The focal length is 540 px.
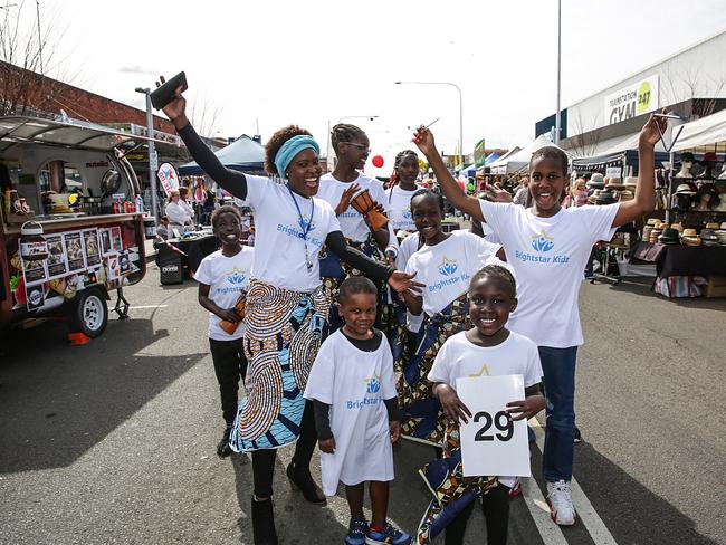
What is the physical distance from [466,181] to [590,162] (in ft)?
40.3

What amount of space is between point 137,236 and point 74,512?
576 centimetres

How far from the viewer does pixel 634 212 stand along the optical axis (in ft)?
9.20

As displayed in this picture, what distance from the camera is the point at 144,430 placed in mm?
4301

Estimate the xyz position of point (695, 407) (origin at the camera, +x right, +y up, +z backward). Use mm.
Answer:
(2830, -1146, -4578)

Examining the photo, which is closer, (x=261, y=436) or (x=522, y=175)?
(x=261, y=436)

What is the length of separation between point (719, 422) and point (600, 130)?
30.3m

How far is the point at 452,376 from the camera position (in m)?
2.47

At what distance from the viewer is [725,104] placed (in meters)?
18.9

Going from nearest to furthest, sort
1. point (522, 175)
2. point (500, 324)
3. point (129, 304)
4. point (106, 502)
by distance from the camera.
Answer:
1. point (500, 324)
2. point (106, 502)
3. point (129, 304)
4. point (522, 175)

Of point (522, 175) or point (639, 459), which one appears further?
point (522, 175)

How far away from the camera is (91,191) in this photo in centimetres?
896

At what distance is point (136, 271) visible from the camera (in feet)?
27.2

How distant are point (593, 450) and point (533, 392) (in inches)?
69.9

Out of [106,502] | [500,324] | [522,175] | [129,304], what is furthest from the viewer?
[522,175]

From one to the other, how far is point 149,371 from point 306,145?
3940 millimetres

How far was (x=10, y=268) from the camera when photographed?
5.68 metres

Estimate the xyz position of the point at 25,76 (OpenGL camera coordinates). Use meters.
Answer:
(-6.97, 4.04, -11.09)

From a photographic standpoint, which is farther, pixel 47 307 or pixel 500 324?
pixel 47 307

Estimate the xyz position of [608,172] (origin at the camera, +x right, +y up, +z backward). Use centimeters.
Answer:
(591, 241, -1296)

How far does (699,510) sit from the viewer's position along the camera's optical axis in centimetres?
302

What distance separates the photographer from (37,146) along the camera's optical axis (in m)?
8.13

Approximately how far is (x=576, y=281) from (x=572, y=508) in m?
1.23
